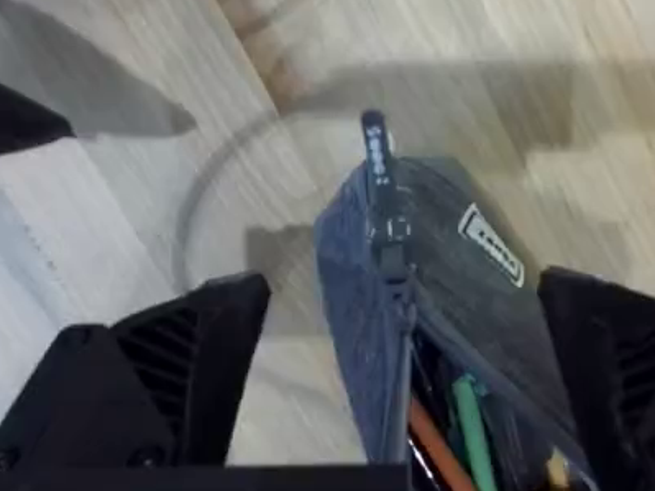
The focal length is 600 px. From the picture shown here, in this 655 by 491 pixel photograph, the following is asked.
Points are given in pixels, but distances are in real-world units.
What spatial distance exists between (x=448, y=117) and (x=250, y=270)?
0.403ft

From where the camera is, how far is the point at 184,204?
11.91 inches

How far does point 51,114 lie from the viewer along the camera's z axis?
19.4cm

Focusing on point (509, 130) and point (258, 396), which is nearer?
point (509, 130)

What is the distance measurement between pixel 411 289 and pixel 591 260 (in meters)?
0.129

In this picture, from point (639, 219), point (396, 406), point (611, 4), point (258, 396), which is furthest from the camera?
point (258, 396)

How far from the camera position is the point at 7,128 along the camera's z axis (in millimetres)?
185

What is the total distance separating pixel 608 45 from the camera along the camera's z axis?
0.261m

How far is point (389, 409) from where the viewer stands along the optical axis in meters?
0.224

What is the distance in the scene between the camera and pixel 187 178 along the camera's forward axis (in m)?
0.299

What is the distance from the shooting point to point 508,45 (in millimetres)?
267

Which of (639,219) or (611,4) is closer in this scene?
(611,4)

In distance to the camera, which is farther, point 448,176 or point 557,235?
point 557,235

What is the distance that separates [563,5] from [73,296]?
27.6cm

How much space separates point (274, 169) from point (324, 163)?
0.024 m

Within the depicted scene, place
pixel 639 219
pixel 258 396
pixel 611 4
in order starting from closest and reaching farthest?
1. pixel 611 4
2. pixel 639 219
3. pixel 258 396

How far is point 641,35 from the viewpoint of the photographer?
0.847ft

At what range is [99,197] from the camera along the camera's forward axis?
0.307 meters

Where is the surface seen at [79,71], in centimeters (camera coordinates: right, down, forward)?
(-11.3, -8.1, 29.3)

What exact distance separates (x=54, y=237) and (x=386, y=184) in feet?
0.603

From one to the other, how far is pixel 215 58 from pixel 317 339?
0.474 feet

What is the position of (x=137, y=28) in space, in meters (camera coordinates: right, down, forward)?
(-0.086, -0.099, 0.286)

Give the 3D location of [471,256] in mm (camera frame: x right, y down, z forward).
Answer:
(57, 5, 231)
